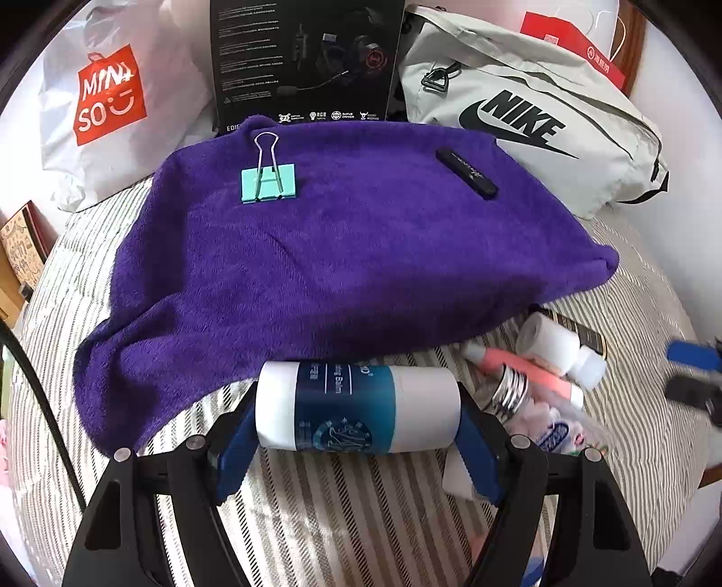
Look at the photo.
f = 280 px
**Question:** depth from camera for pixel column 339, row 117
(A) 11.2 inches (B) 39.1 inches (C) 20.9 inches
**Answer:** A

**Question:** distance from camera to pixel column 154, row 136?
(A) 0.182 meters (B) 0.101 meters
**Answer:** A

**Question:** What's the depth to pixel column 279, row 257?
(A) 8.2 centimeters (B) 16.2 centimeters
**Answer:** B

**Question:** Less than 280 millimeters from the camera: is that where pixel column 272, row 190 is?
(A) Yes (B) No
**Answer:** A

